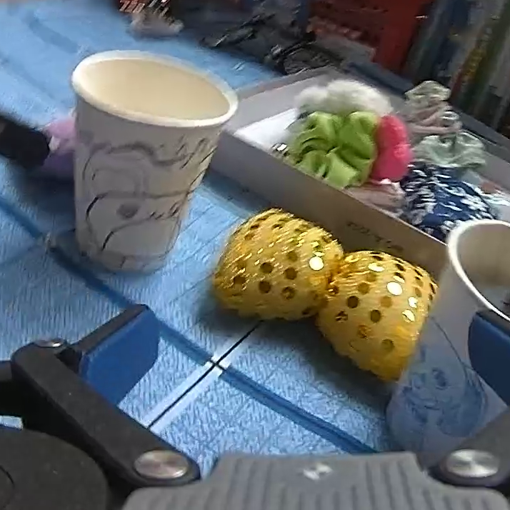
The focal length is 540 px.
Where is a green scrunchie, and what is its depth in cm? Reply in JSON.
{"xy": [334, 149], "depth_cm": 36.7}
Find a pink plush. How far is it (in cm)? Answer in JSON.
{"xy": [394, 156], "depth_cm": 36.5}
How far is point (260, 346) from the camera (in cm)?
24.1
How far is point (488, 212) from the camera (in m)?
0.357
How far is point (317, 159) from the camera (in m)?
0.362
